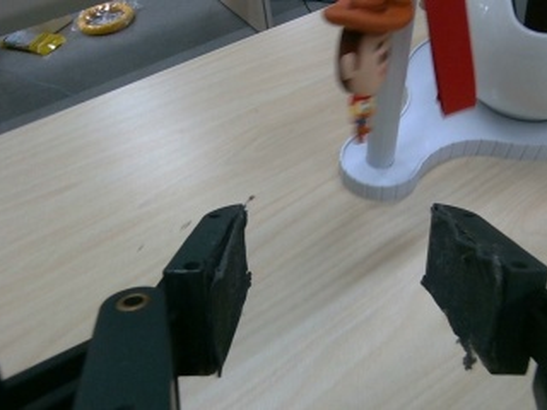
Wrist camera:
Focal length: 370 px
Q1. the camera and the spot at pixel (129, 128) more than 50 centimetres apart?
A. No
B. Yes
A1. A

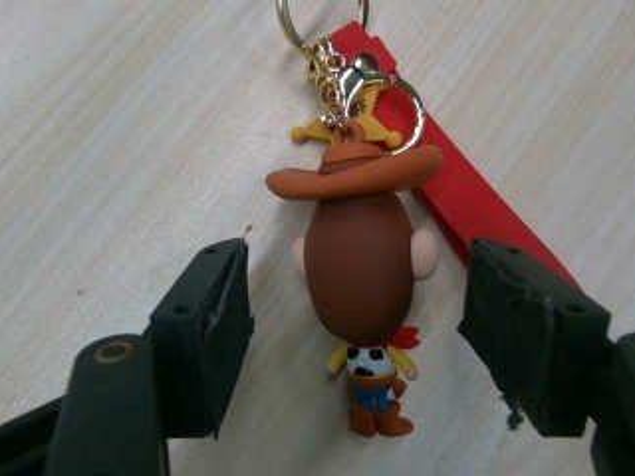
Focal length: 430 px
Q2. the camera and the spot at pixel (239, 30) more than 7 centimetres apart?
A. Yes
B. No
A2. A

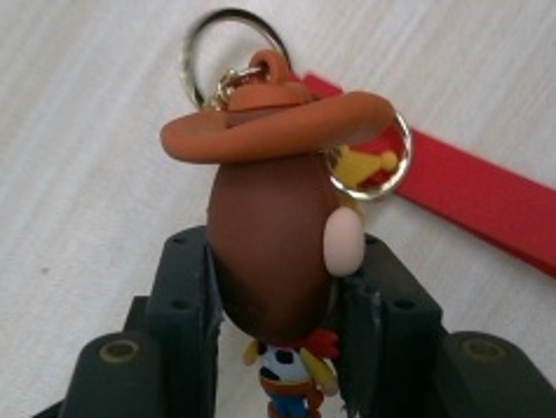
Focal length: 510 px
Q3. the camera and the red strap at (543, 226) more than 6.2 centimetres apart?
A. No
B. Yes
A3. B

